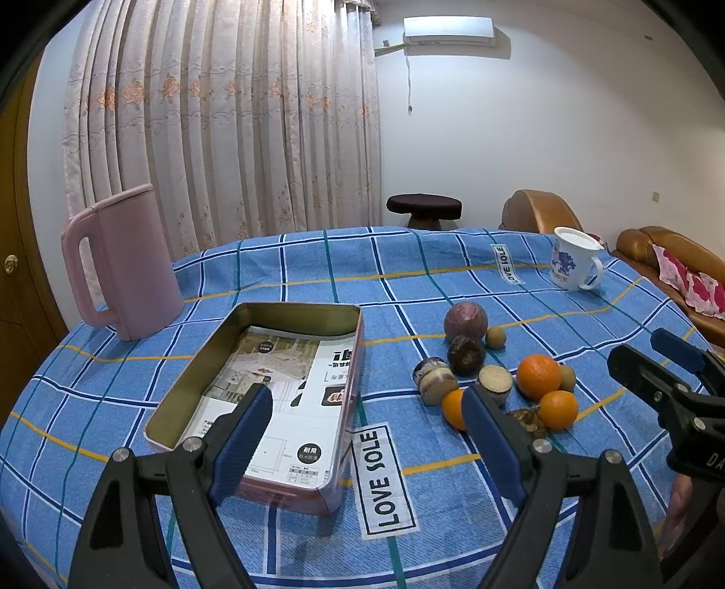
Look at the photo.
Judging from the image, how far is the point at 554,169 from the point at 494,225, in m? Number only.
0.87

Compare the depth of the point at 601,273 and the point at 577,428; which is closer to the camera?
point at 577,428

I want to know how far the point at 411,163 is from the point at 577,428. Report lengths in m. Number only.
2.66

